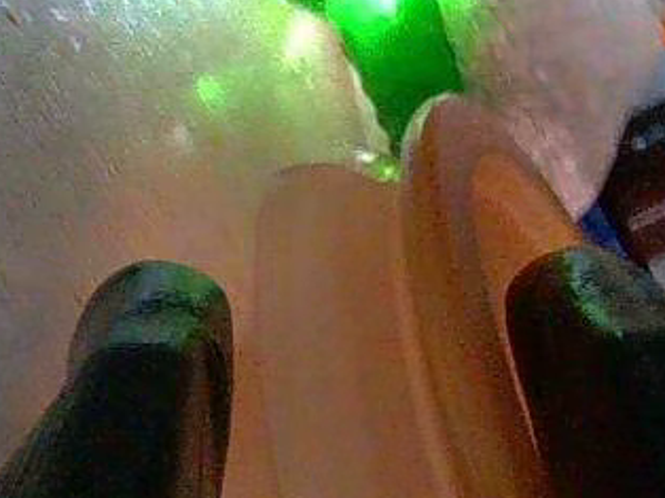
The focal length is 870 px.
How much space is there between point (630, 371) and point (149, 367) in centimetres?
4.1

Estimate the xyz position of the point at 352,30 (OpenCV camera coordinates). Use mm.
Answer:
(7, -76, 302)

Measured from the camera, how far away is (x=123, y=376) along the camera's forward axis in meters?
0.072

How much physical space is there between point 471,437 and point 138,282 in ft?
0.126

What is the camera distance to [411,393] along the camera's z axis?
0.291 ft

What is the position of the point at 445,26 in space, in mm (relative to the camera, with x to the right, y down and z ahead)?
(40, -78, 305)

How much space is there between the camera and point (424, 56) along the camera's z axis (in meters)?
0.299

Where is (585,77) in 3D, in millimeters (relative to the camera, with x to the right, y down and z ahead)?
(96, -65, 327)

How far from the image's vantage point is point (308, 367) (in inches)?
3.98

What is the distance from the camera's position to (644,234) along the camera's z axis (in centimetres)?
44.3

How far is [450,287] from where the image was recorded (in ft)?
0.323

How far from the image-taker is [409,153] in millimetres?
123

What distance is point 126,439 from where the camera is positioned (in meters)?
0.066

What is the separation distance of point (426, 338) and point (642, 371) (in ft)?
0.084

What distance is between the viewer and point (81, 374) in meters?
0.075
